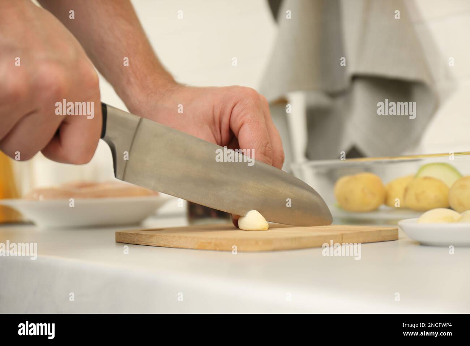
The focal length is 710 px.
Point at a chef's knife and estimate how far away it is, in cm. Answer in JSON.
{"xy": [206, 173], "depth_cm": 63.4}
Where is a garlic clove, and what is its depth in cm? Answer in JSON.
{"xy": [253, 222], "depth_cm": 64.1}
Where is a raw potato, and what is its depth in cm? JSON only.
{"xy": [360, 192], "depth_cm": 79.8}
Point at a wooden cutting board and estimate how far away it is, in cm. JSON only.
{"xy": [256, 237], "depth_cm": 57.1}
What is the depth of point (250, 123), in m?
0.726
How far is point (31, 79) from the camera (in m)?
0.493
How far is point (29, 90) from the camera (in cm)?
49.4
